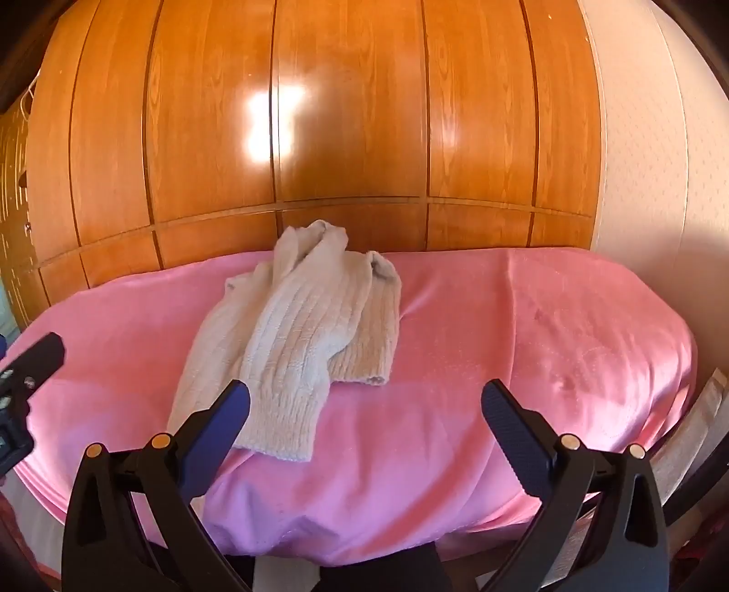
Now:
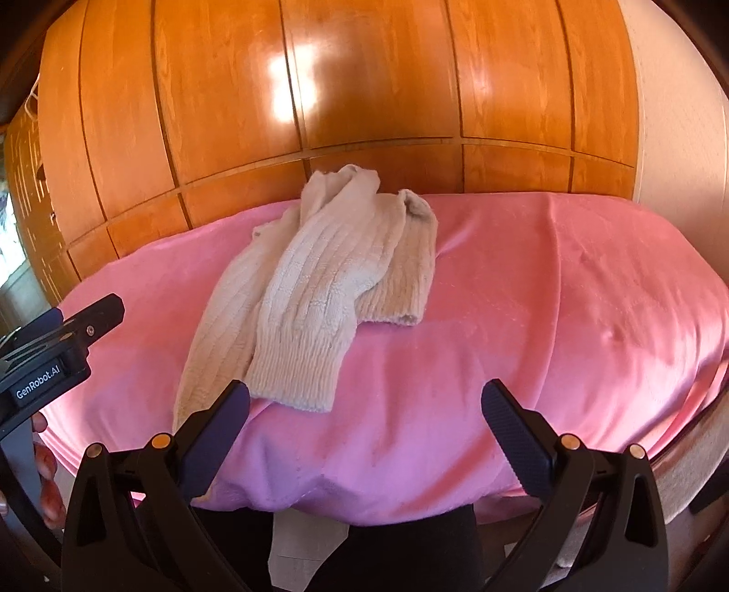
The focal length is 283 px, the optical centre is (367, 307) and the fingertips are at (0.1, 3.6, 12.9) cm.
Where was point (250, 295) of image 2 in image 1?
[228, 351]
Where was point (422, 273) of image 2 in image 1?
[388, 337]
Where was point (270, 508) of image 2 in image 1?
[252, 552]
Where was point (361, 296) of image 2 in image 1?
[332, 358]
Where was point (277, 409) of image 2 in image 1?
[260, 460]
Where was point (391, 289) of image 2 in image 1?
[360, 352]
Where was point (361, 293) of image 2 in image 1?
[333, 355]
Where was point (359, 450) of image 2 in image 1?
[335, 495]
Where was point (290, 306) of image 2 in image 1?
[269, 365]
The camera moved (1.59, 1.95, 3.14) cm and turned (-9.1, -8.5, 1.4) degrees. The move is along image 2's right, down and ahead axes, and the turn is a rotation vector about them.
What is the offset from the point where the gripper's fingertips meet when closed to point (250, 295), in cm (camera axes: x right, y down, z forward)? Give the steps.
Same point in image 1: (228, 351)
Lens distortion: too large to triangulate
Depth by eye ≈ 31.0 cm
Right of the camera ≈ -13.6 cm
Down from the camera ≈ -1.4 cm
From the fingertips = (right, down, depth) - fingertips = (-13.6, -1.4, 31.0) - (0.1, 3.6, 12.9) = (-13.7, -5.0, 18.1) cm
Is that point where the fingertips would close? no
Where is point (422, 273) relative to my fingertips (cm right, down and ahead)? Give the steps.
Same point in image 1: (388, 337)
Lens distortion: small
Without the rotation = (388, 337) rotated by (9.1, 8.5, -1.4) degrees = (431, 291)
Parallax in y = 291 - 273 = 18 px
Pixels from centre = 291 - 307 = -16 px
Depth = (focal length · move down - pixels from centre · move ahead) / parallax = (283 · 1.95 - (-16) · 3.14) / 18 = (551.85 - (-50.24)) / 18 = 602.09 / 18 = 33.4 cm
Right of the camera ≈ 6.7 cm
Down from the camera ≈ -4.0 cm
From the fingertips = (right, down, depth) - fingertips = (6.7, -4.0, 33.4) - (0.1, 3.6, 12.9) = (6.6, -7.6, 20.5) cm
Is that point where the fingertips would close? no
